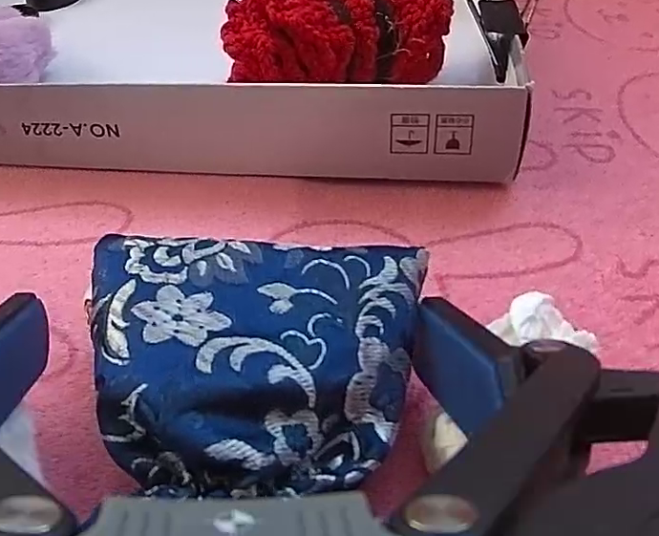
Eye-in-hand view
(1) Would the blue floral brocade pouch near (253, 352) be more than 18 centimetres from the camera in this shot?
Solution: Nope.
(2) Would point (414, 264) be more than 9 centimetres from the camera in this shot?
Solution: Yep.
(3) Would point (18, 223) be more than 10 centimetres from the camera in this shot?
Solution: Yep.
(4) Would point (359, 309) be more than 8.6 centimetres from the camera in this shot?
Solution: Yep.
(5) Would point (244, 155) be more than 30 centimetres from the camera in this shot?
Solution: Nope.
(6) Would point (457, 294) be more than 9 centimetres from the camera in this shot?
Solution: Yep.
